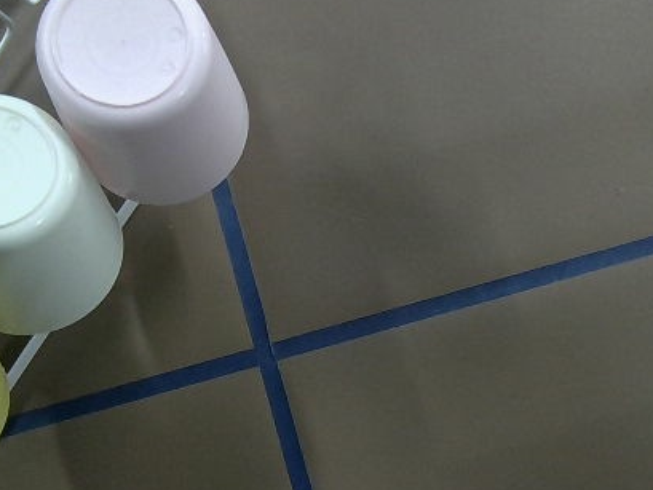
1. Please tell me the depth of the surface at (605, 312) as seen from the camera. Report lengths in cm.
Approximately 38.8 cm
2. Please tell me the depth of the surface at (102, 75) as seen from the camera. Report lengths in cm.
Approximately 24.7 cm
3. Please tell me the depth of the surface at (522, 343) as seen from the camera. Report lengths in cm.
Approximately 38.7 cm
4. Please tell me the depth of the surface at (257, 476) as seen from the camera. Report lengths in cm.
Approximately 37.9 cm
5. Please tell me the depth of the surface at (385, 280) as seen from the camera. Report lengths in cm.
Approximately 39.2 cm
